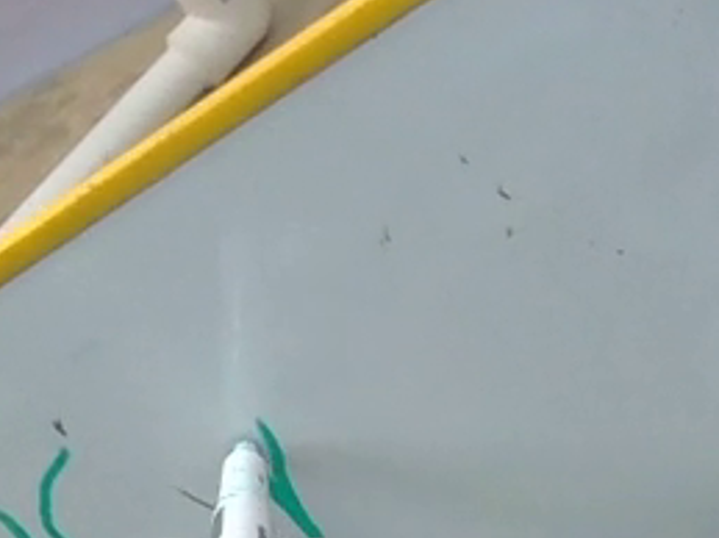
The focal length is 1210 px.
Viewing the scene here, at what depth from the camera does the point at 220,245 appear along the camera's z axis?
20.5cm

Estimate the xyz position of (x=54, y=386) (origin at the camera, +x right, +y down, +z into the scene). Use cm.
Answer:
(-5.5, 2.1, 21.1)

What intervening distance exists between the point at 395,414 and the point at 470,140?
5.1 centimetres

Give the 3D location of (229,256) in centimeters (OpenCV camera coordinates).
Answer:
(-2.2, -0.2, 20.5)

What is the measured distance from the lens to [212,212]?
0.665 ft

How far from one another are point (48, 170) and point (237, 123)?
0.467 meters

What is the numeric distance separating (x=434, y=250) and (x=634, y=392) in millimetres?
46

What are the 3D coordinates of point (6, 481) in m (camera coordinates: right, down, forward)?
(-0.066, 0.039, 0.217)

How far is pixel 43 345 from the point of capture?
0.208 meters

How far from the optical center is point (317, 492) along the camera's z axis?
0.222 meters

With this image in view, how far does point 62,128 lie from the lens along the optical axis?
0.659m

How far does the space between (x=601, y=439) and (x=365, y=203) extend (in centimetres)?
6.3

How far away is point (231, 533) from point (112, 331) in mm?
60

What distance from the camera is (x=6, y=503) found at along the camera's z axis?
0.717 feet

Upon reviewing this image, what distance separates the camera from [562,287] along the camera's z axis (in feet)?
0.696

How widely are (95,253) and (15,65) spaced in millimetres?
563

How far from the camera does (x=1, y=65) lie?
2.393ft

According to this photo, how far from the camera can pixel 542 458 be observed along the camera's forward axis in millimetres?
224
